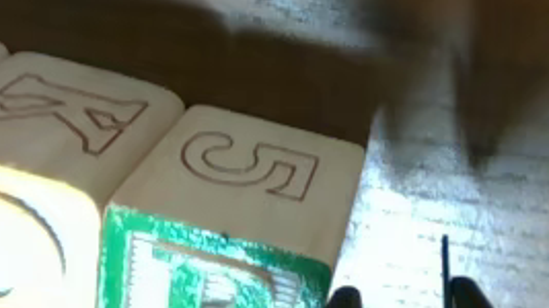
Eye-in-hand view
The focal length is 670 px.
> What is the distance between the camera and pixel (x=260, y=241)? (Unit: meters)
0.087m
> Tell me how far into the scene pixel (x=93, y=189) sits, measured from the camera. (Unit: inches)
3.5in
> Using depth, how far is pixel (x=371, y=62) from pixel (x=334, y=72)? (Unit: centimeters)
0.6cm
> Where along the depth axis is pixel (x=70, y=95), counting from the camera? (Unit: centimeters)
10.6cm
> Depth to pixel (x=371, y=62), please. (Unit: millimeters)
102mm
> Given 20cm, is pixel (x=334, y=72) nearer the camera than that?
yes
